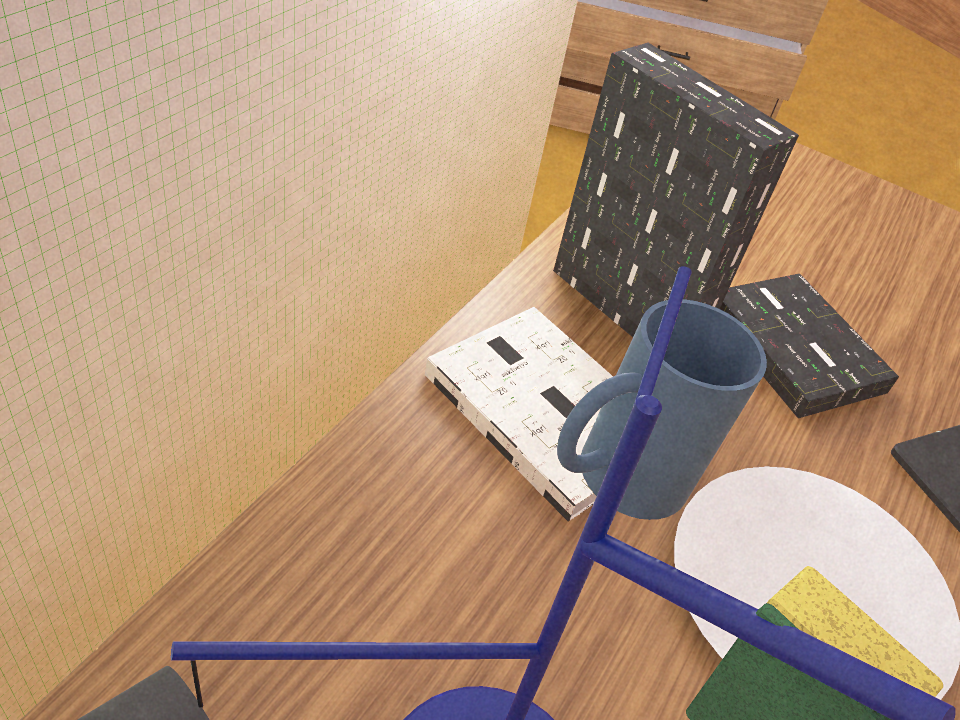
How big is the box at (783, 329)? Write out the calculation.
Physical span ≈ 18.3 cm
Endpoints: (740, 285), (853, 402)
Span in the image = sqrt((853 - 740)^2 + (402 - 285)^2) = 163 px
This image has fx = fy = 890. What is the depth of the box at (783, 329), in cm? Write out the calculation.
Depth = focal length * physical span / span in the image = 890 * 18.3 / 163 = 99.9 cm
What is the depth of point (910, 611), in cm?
77.9
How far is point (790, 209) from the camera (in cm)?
122.0
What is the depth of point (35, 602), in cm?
95.9
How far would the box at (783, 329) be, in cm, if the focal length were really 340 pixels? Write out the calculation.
Depth = focal length * physical span / span in the image = 340 * 18.3 / 163 = 38.2 cm
